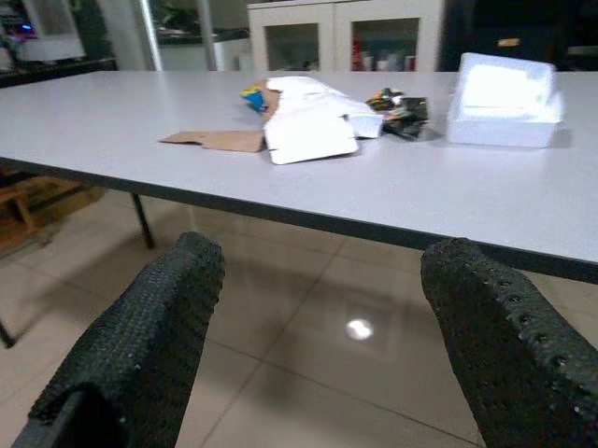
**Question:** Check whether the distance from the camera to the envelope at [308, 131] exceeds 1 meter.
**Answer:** No.

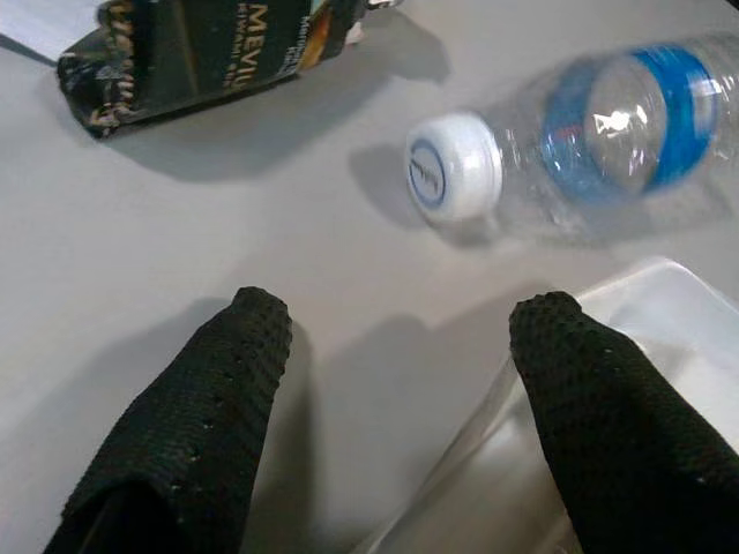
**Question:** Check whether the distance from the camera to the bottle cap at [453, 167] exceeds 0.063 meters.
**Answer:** Yes.

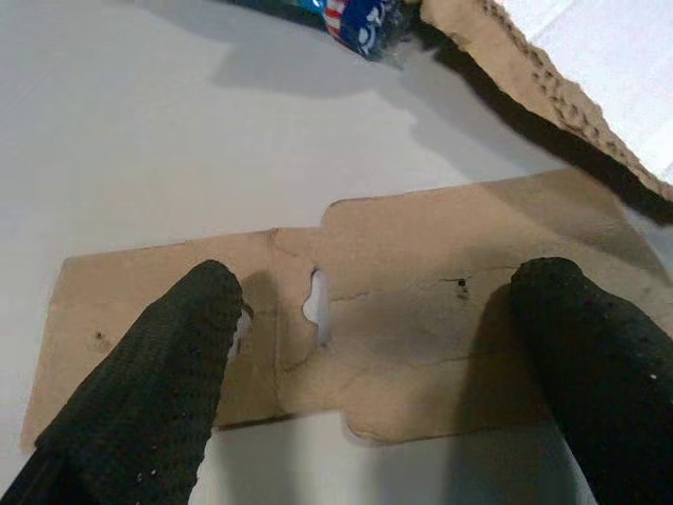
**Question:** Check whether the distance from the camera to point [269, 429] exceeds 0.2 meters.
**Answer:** No.

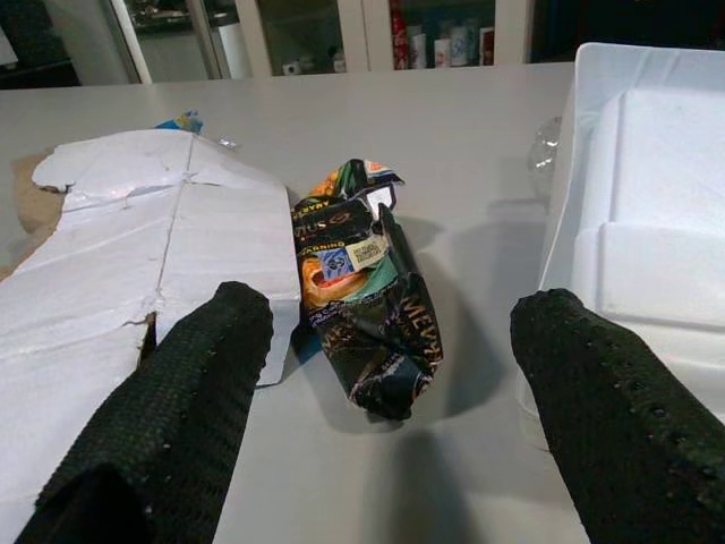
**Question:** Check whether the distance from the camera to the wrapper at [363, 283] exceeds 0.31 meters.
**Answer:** No.

